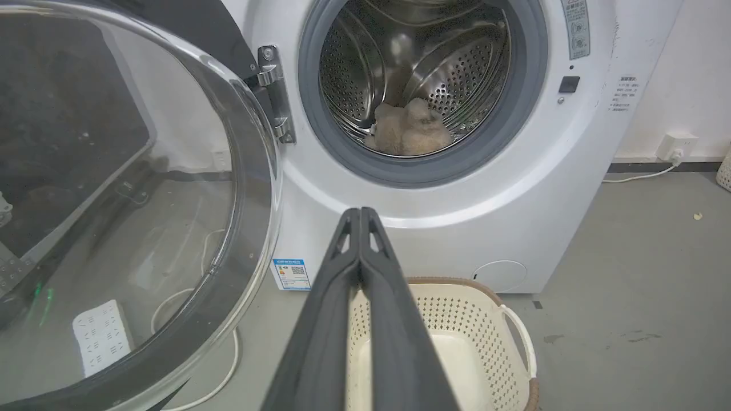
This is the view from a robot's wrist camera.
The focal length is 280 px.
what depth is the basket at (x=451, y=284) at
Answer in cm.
52.4 centimetres

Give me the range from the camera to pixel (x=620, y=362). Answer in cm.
51.6 centimetres

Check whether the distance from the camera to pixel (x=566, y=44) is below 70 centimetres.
yes

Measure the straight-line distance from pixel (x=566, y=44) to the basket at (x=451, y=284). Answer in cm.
41.3 centimetres

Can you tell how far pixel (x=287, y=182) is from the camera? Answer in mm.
479 millimetres

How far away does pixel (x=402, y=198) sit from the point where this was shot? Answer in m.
0.506 metres

